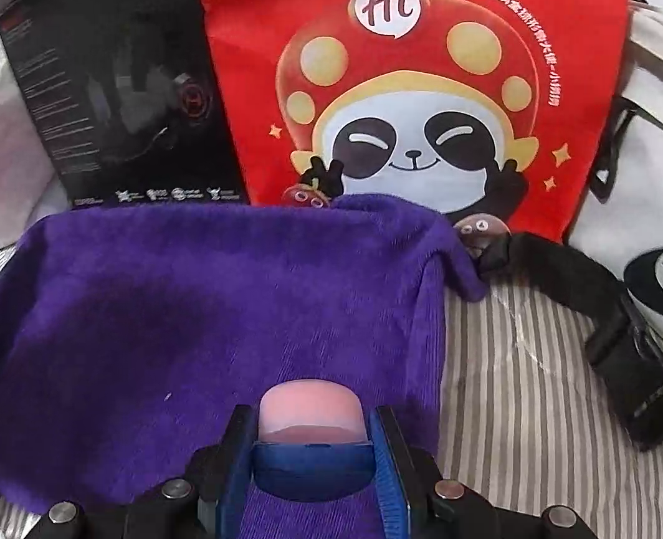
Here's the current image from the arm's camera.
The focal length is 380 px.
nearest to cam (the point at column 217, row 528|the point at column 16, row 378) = point at column 217, row 528
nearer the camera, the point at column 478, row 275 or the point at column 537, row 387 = point at column 537, row 387
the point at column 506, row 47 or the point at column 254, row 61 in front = point at column 506, row 47
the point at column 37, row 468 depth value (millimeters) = 151
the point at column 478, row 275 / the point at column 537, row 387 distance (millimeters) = 75
